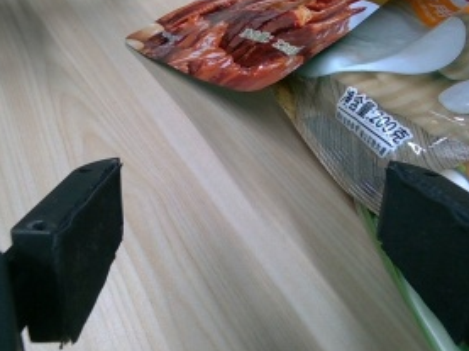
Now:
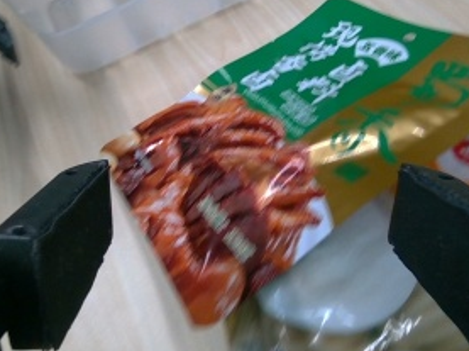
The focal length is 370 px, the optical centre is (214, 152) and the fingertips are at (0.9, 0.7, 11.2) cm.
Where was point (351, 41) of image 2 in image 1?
out of view
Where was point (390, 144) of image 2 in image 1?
out of view
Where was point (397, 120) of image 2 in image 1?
out of view
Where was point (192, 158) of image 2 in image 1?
[222, 18]
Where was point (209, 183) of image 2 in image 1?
[246, 21]
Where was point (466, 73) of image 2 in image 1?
out of view
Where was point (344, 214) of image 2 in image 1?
out of view
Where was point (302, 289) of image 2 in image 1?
[359, 58]
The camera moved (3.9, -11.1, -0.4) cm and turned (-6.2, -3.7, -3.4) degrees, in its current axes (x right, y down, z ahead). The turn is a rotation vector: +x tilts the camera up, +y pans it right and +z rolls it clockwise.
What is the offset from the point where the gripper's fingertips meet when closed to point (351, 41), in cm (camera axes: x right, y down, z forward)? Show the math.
Same point in image 1: out of view, so can't triangulate
Depth ≈ 26.7 cm
Right of the camera = (x - centre x) · depth / focal length = (351 - 214) · 26.7 / 370 = 9.9 cm
Down from the camera = (y - centre y) · depth / focal length = (41 - 152) · 26.7 / 370 = -8.0 cm
Offset = (right, down, depth) - fingertips = (9.9, -8.0, 26.7) - (0.9, 0.7, 11.2) = (9.0, -8.7, 15.5) cm
If I closed now, would that point be between the fingertips? no
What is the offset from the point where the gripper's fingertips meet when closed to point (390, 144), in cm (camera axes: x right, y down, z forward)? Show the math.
Same point in image 1: out of view, so can't triangulate
Depth ≈ 18.6 cm
Right of the camera = (x - centre x) · depth / focal length = (390 - 214) · 18.6 / 370 = 8.8 cm
Down from the camera = (y - centre y) · depth / focal length = (144 - 152) · 18.6 / 370 = -0.4 cm
Offset = (right, down, depth) - fingertips = (8.8, -0.4, 18.6) - (0.9, 0.7, 11.2) = (7.9, -1.1, 7.4) cm
If I closed now, would that point be between the fingertips? no
